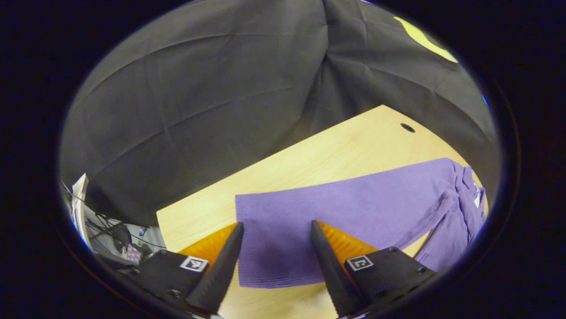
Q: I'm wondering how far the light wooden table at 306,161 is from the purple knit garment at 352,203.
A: 103 mm
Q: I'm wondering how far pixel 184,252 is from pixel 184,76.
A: 661 mm
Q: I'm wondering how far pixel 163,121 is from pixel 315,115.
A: 901 mm
